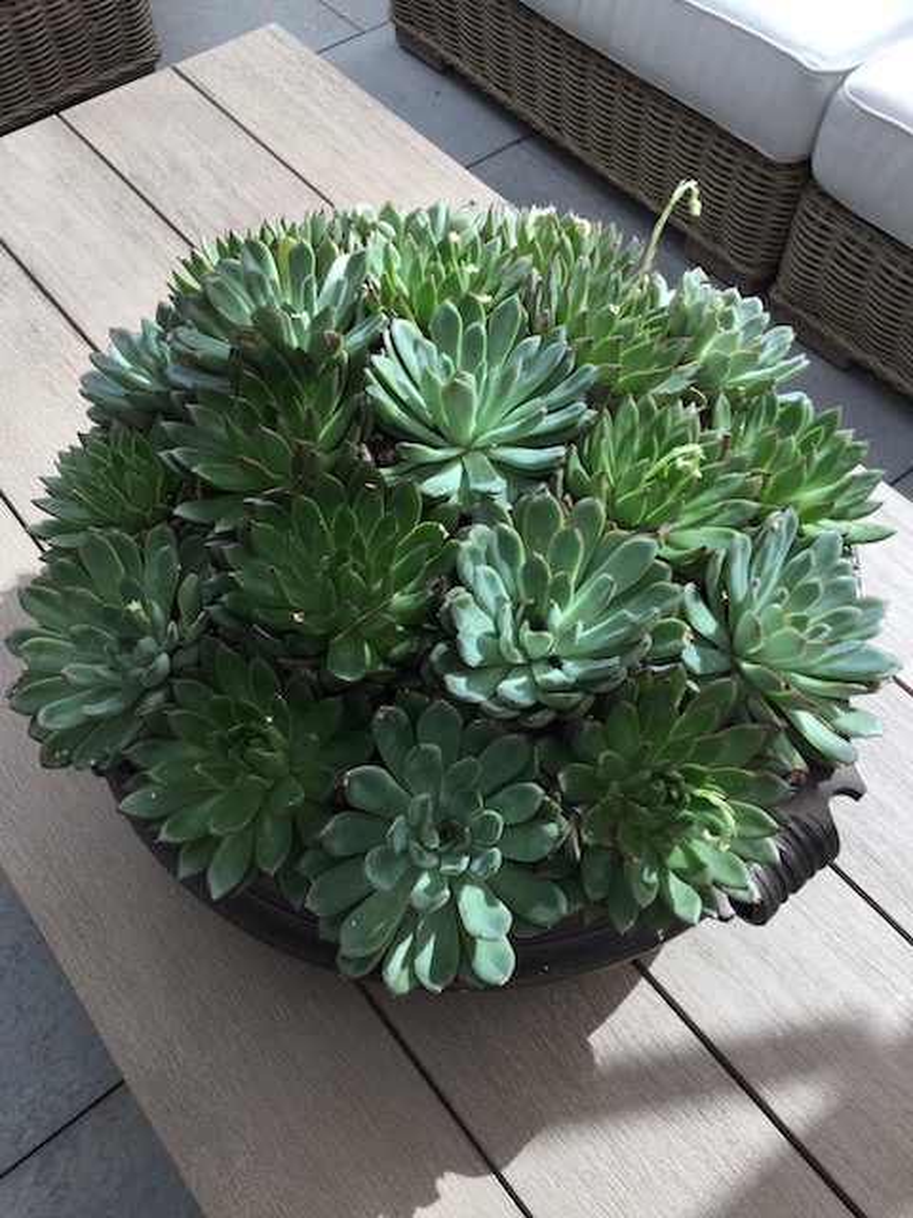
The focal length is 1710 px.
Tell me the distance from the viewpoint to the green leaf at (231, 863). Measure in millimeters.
It's 889 millimeters away.
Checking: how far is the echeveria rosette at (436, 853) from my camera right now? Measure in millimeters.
About 868 millimeters from the camera.
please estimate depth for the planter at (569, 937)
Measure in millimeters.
The depth is 915 millimeters.
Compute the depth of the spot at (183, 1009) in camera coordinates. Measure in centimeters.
Depth: 106.0 centimeters.
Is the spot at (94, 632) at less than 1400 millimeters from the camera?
Yes.
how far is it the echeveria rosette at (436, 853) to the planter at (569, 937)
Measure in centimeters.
That's roughly 9.9 centimeters.
